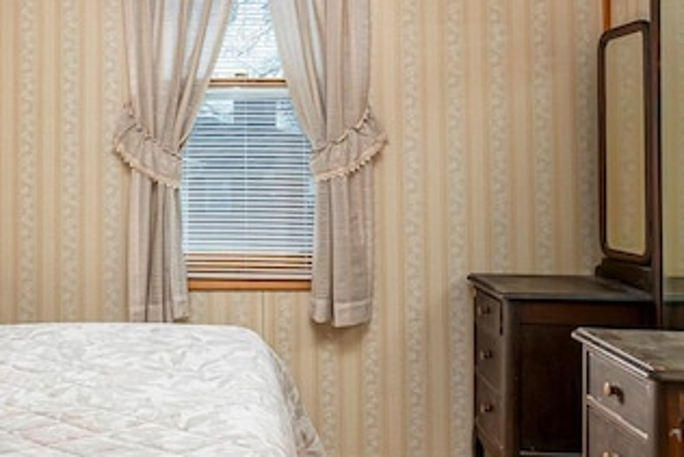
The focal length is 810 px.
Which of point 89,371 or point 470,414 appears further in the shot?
point 470,414

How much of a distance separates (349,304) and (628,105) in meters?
1.31

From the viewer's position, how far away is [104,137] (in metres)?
3.42

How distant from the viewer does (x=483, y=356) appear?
3.38 m

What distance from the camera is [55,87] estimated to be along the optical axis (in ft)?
11.1

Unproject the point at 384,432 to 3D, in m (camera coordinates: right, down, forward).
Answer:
(0.18, 0.89, 3.58)

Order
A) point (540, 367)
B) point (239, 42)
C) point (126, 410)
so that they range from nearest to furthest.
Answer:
point (126, 410) → point (540, 367) → point (239, 42)

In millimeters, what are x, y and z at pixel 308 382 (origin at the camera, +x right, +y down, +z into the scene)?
(-152, 676, 3554)

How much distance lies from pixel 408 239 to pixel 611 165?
0.83 meters

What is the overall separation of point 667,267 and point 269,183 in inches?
62.3

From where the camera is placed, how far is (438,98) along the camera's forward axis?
3605 millimetres

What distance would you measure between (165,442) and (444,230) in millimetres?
2298

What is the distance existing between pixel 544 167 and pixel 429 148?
487mm

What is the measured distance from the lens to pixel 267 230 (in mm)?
3604

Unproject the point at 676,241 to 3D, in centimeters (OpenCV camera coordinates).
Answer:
(108, 5, 290)

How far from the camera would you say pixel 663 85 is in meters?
2.98

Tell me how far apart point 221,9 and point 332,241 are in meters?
1.09

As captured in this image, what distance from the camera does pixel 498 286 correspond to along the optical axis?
10.3ft

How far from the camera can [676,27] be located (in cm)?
291

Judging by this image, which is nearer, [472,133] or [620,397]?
[620,397]

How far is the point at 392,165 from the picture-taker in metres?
3.57

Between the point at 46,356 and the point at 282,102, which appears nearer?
the point at 46,356

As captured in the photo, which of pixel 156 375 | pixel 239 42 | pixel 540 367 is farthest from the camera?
pixel 239 42
